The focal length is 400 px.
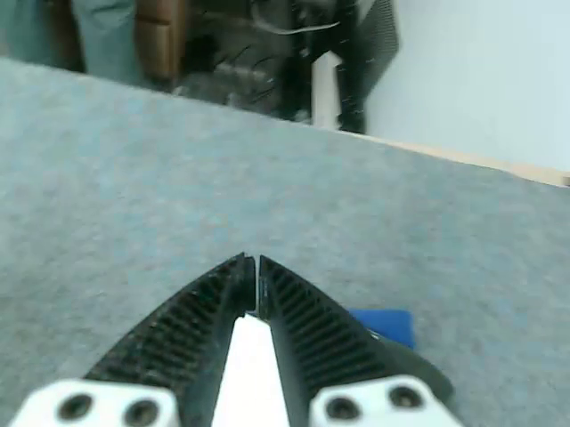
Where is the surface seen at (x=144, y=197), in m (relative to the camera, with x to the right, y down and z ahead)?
(-0.123, -0.009, 0.369)

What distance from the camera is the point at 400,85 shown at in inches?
40.96

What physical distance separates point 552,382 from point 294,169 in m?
0.32

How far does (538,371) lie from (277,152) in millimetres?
325

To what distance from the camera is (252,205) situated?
0.39 m

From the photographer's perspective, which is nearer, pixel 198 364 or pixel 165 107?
pixel 198 364

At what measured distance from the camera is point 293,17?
5.034ft

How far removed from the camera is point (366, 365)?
0.285 ft

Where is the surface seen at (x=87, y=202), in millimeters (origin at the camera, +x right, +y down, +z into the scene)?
(-169, -5, 356)

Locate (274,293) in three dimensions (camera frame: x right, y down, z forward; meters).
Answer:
(-0.001, 0.024, 0.112)

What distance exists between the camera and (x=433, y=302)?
386 mm

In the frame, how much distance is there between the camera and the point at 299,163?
1.377 ft

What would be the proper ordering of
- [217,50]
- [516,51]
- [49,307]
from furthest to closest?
[217,50], [516,51], [49,307]

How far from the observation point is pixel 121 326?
319 mm

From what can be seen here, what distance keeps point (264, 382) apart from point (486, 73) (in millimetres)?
704

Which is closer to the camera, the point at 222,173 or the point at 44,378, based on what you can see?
the point at 44,378

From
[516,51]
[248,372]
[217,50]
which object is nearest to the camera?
[248,372]

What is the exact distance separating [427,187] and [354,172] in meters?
0.08

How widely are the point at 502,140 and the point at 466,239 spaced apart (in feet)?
1.15

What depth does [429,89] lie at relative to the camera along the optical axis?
2.988 feet

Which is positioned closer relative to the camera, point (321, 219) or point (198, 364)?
point (198, 364)

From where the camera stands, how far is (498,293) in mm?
404
